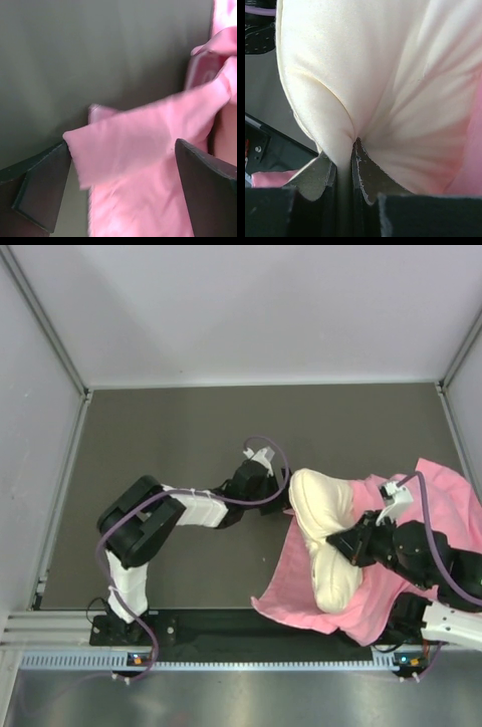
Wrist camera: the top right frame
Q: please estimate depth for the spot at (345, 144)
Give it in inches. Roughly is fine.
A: Approximately 5in
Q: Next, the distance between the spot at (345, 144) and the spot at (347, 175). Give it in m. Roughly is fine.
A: Approximately 0.03m
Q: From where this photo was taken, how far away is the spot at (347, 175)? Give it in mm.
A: Approximately 95mm
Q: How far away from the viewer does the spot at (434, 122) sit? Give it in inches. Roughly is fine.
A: Approximately 8in
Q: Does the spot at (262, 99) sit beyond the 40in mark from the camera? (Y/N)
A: N
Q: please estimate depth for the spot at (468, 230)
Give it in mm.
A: Approximately 32mm
